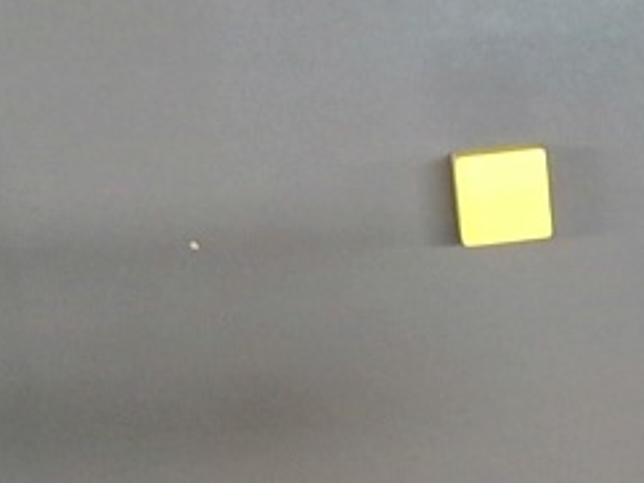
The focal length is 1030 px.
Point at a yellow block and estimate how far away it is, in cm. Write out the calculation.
Pixel: (499, 181)
Endpoints: (498, 148), (507, 243)
Size in pixels = sqrt((507 - 498)^2 + (243 - 148)^2) = 95 px
Real size ≈ 5.2 cm
Distance = focal length * real size / size in pixels = 1030 * 5.2 / 95 = 56.4 cm
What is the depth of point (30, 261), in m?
0.62
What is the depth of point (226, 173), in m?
0.60
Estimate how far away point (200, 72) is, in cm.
59.2
